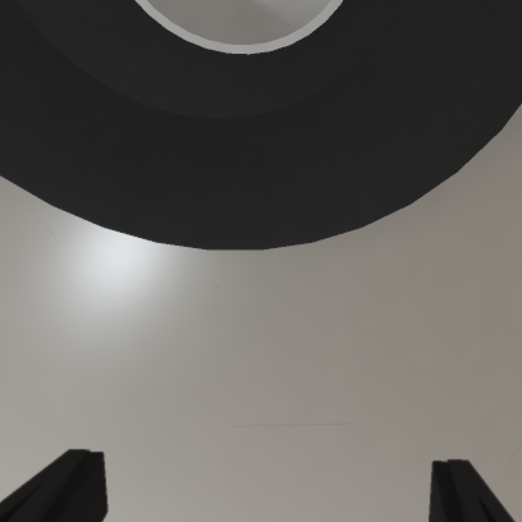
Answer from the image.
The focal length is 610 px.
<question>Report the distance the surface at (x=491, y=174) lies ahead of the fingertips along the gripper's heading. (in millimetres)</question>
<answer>About 164 mm.</answer>
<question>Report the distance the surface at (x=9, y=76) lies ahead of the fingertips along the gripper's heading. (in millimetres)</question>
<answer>About 146 mm.</answer>
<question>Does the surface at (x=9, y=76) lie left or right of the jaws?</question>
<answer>Left.</answer>
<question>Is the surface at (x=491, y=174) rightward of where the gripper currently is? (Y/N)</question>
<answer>Y.</answer>
